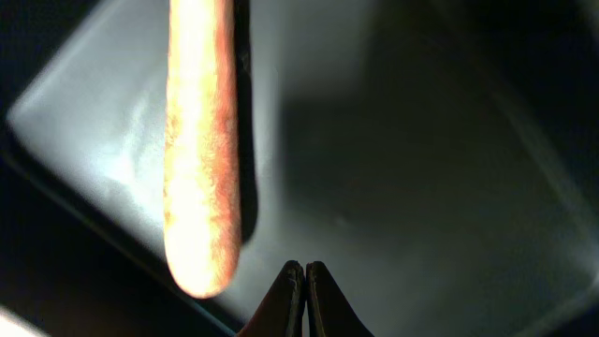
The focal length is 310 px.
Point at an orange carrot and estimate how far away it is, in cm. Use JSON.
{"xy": [202, 140], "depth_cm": 10.1}
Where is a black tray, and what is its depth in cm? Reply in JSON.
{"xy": [422, 187], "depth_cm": 13.2}
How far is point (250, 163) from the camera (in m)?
0.13
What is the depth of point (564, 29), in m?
0.11
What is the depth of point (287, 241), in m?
0.14
